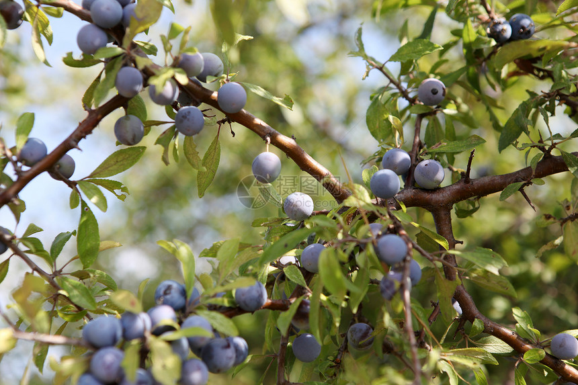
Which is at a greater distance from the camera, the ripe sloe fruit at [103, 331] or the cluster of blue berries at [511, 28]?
cluster of blue berries
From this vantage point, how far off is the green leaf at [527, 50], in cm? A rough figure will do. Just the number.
27
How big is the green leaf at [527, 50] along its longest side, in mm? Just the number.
32
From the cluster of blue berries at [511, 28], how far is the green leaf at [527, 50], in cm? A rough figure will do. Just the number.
6
